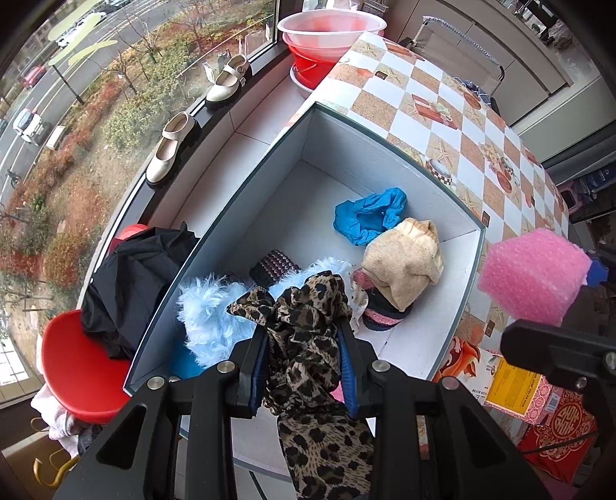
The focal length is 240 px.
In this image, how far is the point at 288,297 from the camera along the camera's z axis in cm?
9.9

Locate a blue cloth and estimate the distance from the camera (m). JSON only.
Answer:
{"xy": [369, 215], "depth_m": 0.235}

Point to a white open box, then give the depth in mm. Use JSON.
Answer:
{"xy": [389, 153], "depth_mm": 184}

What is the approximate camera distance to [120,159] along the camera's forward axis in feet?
3.664

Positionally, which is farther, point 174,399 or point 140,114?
point 140,114

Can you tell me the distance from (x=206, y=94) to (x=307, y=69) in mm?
397

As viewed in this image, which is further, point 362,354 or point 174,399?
point 362,354

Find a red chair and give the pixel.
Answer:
(81, 373)

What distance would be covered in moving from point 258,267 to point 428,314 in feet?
0.555

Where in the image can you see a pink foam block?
[534,273]

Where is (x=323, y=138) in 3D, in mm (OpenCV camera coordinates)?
(22, -123, 210)

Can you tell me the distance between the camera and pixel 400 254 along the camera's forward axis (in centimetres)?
18.0

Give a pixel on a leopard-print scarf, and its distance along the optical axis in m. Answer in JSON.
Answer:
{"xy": [308, 346], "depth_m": 0.092}

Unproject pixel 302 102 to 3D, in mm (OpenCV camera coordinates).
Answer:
(3, -728, 899)

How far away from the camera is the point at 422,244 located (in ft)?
0.600

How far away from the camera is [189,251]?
0.440 m

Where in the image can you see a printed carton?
(513, 388)

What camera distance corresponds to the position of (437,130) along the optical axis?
1.010 ft

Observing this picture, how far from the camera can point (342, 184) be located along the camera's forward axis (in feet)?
0.879

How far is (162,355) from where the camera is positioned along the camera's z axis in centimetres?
16.8

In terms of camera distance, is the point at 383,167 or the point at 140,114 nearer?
the point at 383,167

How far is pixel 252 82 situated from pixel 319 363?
3.215 feet

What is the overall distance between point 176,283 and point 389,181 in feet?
0.697
